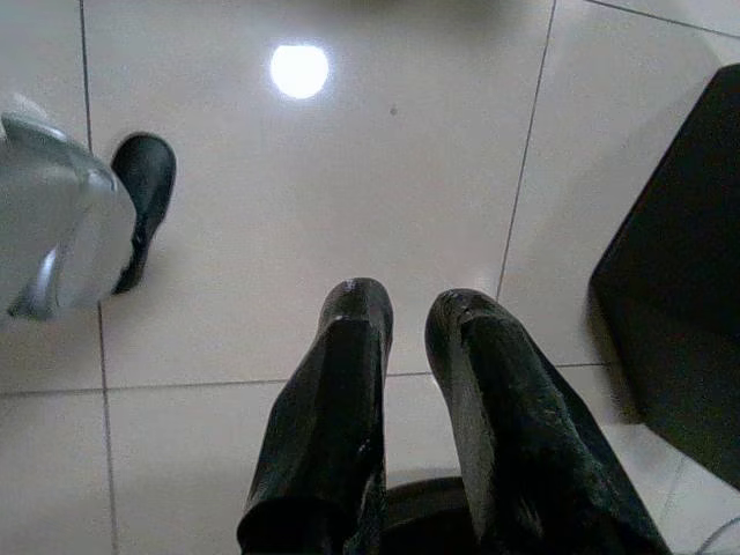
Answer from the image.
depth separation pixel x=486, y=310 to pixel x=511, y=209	0.59 metres
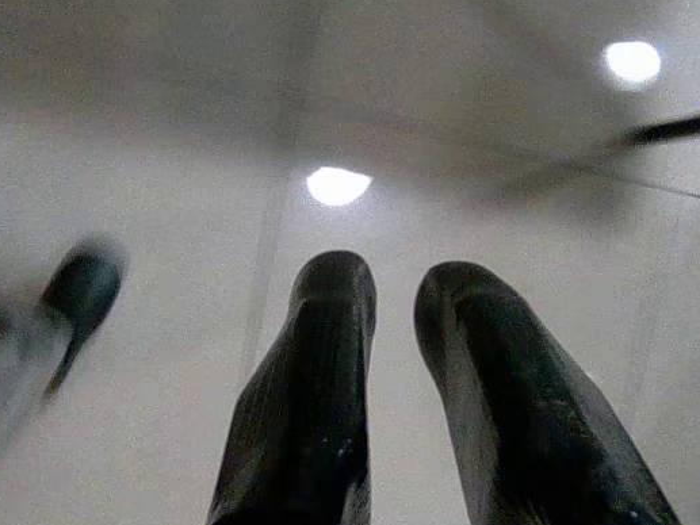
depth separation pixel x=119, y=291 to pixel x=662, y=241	0.17 metres
